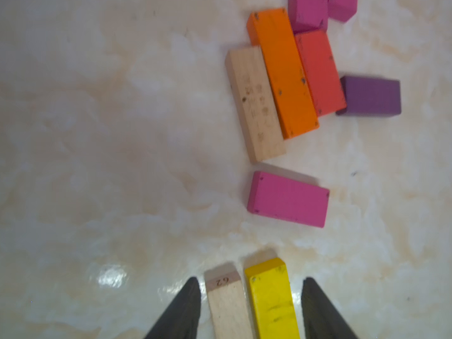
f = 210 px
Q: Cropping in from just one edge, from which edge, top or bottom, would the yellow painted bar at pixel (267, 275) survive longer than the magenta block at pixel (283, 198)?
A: Top.
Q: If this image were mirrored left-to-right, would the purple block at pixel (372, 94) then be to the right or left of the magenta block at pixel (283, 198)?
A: Left.
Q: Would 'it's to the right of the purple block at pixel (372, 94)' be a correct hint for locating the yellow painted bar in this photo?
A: No.
